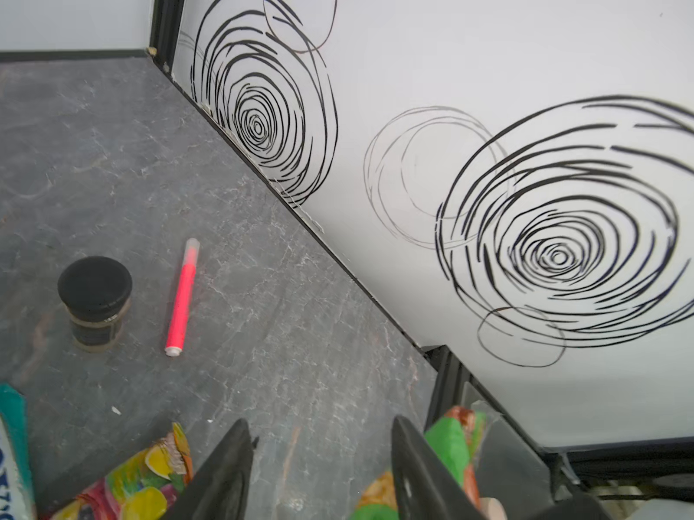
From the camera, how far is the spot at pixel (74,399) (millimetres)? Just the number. 224
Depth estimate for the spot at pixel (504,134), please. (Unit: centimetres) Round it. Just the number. 37
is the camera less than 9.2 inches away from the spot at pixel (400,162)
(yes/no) No
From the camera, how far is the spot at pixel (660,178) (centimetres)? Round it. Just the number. 34
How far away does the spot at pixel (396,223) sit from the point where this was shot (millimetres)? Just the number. 489
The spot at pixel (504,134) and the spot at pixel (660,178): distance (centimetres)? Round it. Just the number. 16
